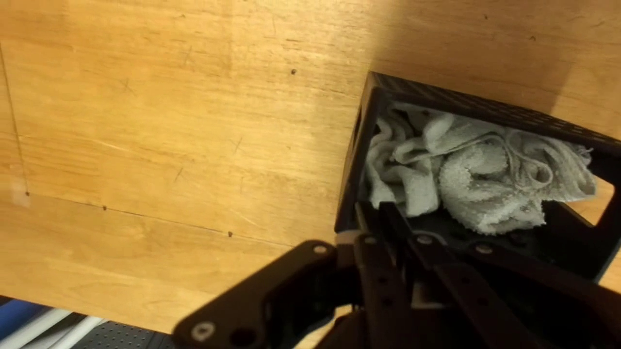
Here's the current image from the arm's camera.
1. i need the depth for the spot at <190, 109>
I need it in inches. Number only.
12.5
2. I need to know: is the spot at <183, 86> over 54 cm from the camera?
No.
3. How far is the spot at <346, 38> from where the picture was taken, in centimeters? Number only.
27.9
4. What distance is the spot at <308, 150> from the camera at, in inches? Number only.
12.4
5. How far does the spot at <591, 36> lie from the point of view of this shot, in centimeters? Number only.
25.6
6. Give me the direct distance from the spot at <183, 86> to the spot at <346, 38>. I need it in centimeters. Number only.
14.6
